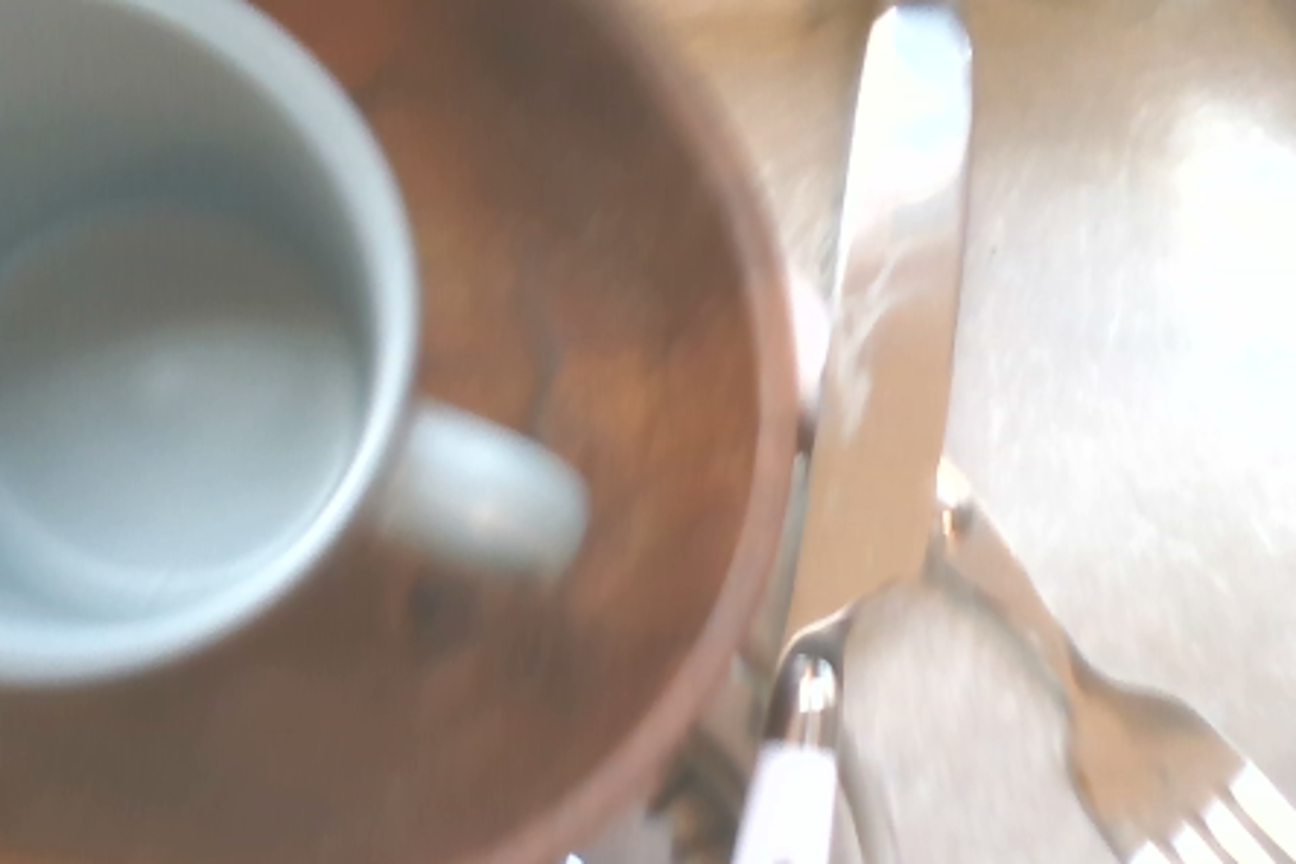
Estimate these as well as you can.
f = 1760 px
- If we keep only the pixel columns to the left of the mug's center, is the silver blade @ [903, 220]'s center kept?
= no
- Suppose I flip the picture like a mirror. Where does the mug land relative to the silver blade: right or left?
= right
